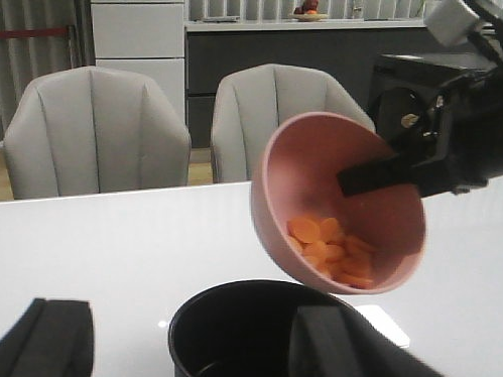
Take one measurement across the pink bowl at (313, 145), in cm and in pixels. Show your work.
Actual span ≈ 12.7 cm
Edge pixels: (258, 167), (422, 249)
Apparent span = sqrt((422 - 258)^2 + (249 - 167)^2) = 183 px
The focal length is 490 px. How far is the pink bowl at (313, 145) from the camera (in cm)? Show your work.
Depth = focal length * actual span / apparent span = 490 * 12.7 / 183 = 34.0 cm
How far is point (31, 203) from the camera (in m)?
0.880
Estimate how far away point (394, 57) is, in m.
2.260
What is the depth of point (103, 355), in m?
0.503
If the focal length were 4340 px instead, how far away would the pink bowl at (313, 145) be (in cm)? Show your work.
Depth = focal length * actual span / apparent span = 4340 * 12.7 / 183 = 301.2 cm
